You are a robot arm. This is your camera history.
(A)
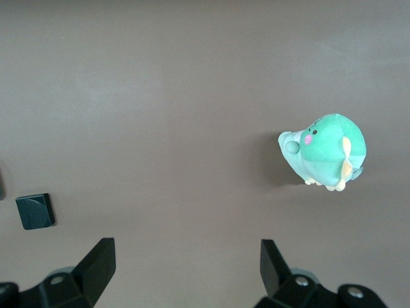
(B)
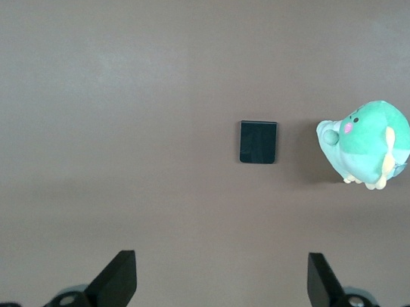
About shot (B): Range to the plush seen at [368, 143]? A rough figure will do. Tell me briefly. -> Maybe 0.42 m.
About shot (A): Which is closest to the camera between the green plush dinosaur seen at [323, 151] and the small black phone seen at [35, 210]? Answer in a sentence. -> It looks like the green plush dinosaur is nearer.
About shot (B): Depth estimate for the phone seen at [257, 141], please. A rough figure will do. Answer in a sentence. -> It's 0.59 m away.
